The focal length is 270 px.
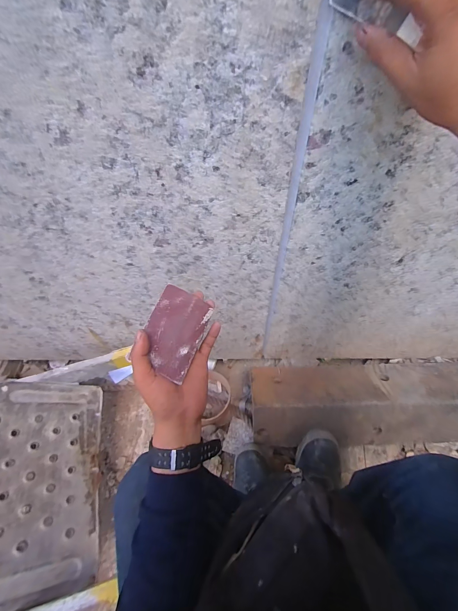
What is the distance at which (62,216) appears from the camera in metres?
0.424

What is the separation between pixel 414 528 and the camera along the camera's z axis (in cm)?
33.9

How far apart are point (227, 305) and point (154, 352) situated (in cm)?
30.0

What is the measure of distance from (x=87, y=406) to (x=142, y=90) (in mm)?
725

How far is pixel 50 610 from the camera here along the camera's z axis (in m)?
0.450

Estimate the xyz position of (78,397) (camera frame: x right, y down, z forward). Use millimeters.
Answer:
(-404, 248, 734)

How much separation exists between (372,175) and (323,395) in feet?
1.770

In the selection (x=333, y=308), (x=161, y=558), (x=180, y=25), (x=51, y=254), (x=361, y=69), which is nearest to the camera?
(x=180, y=25)

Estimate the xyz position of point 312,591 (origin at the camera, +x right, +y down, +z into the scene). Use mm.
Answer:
(91, 311, 296)

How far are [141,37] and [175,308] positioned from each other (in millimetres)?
282

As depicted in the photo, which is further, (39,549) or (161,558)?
(39,549)

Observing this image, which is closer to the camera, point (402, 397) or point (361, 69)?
point (361, 69)

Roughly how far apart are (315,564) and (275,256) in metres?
0.424

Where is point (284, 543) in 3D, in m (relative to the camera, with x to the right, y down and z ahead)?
(0.066, 0.284, 0.326)

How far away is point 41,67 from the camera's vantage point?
27.5 centimetres

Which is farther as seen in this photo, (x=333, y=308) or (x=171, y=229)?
(x=333, y=308)

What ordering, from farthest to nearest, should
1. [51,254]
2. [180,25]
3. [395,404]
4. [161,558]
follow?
1. [395,404]
2. [51,254]
3. [161,558]
4. [180,25]

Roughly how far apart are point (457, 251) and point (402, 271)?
0.285ft

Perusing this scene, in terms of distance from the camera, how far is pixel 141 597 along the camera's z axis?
30.3 centimetres

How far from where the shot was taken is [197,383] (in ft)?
1.201

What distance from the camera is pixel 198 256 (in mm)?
498

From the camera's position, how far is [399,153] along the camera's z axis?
1.126ft

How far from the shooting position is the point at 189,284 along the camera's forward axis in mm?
561
